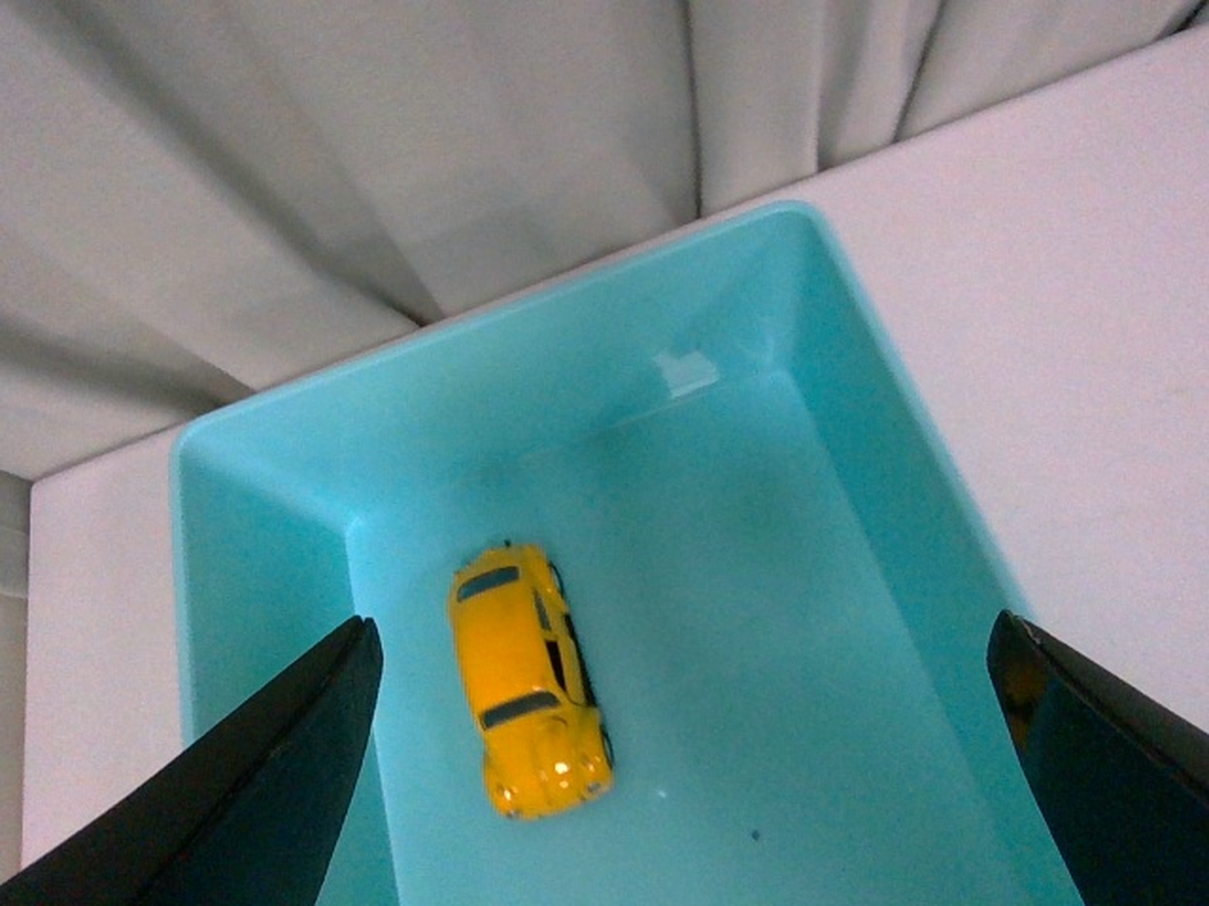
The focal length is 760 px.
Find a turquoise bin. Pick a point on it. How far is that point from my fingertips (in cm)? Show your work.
Where the fingertips would meet: pixel (670, 622), depth ≈ 10.2 cm
Turquoise bin: pixel (690, 416), depth ≈ 34.1 cm
Forward = object depth − fingertip depth = 34.1 − 10.2 = 23.9 cm
Right of the fingertips ≈ 3.0 cm
Down from the fingertips ≈ -4.3 cm
Total distance = √(forward² + right² + down²) = √(23.9² + 3.0² + (-4.3)²) = 24.5 cm
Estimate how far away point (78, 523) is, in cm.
39.0
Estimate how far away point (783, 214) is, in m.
0.252
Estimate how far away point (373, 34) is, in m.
0.223
